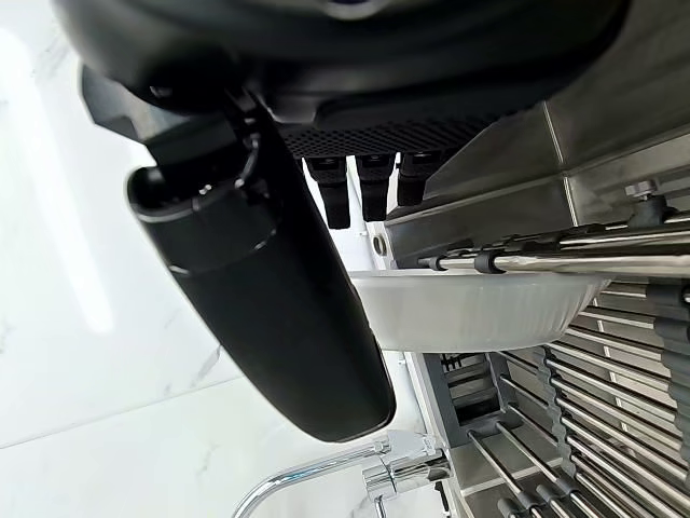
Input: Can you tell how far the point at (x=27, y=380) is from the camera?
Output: The camera is 0.477 m from the point at (x=27, y=380).
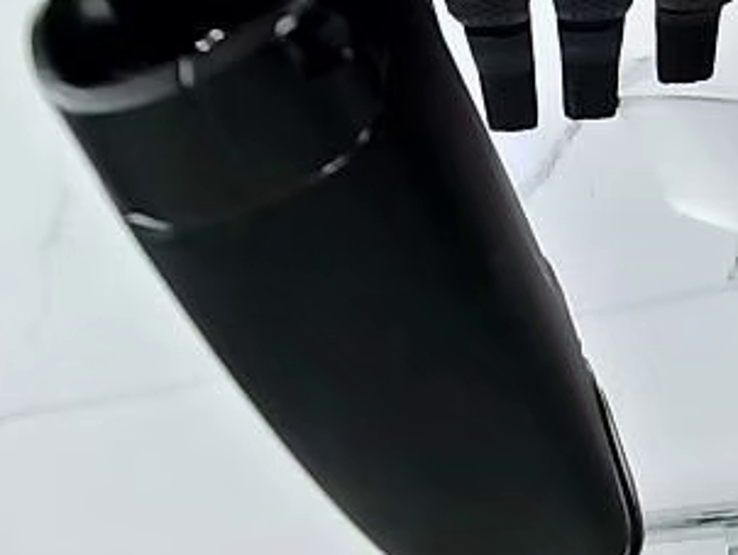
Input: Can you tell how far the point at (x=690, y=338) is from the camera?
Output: The camera is 0.501 m from the point at (x=690, y=338).
